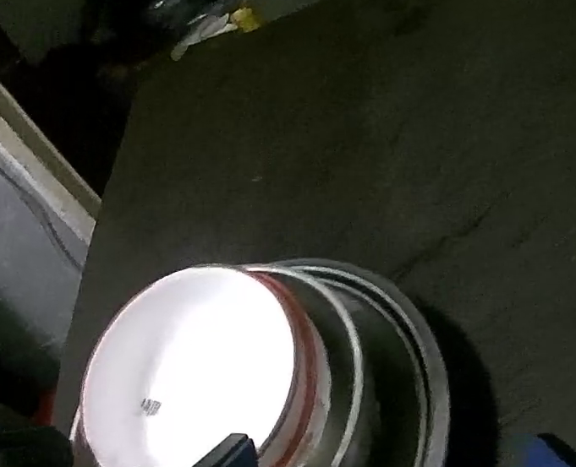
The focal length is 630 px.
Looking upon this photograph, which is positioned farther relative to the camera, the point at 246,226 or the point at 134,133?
the point at 134,133

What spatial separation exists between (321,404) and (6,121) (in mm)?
896

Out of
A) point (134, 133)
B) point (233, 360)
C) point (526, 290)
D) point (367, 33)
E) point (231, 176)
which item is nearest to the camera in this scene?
point (233, 360)

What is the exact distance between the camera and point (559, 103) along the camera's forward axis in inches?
12.71

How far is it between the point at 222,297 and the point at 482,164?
168mm

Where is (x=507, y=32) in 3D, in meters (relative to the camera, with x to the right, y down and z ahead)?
(0.143, -0.139, 0.390)

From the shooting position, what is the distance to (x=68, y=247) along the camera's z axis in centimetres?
108.2

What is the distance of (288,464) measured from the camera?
0.187 meters

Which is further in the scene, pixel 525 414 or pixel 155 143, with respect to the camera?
pixel 155 143

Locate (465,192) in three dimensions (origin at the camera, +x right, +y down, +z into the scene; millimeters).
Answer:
(90, -22, 311)

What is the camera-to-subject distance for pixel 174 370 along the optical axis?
0.218 metres

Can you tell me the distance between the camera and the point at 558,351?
0.229m

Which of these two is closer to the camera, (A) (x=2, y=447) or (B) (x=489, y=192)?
(A) (x=2, y=447)

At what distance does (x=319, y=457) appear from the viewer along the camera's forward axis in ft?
0.620

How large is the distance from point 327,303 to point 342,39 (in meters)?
0.317

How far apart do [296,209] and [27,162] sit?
0.750 meters

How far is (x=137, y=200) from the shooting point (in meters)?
0.464

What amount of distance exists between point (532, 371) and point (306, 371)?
0.095 m

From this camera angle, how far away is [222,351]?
21.2 cm

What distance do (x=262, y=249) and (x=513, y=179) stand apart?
5.65 inches

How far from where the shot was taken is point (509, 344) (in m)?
0.242

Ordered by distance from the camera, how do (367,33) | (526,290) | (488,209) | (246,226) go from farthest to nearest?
(367,33), (246,226), (488,209), (526,290)

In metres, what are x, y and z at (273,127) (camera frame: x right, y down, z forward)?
(-0.011, -0.075, 0.440)
